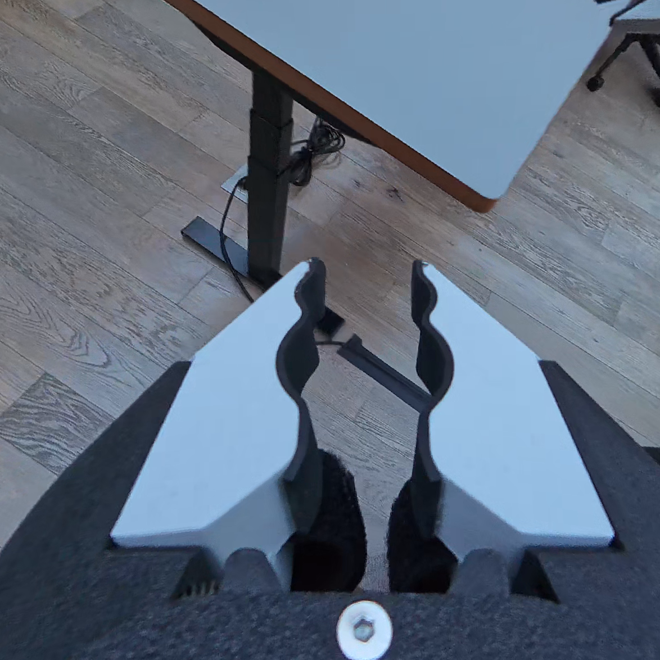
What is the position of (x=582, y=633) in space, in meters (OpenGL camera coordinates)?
(0.028, -0.033, -0.048)

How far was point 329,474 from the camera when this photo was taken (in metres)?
0.101

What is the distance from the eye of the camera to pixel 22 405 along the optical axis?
3.926 ft

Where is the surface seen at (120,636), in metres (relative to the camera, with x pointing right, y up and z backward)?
(-0.022, -0.033, -0.053)

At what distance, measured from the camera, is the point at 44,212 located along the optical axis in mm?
1406

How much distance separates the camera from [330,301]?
1.432 metres

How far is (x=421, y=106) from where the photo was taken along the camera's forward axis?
0.635 meters

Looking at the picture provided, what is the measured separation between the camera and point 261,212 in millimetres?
1079

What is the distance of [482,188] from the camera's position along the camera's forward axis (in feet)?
1.935

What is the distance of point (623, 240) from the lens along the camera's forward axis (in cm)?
172.8

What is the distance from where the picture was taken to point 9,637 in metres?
0.058
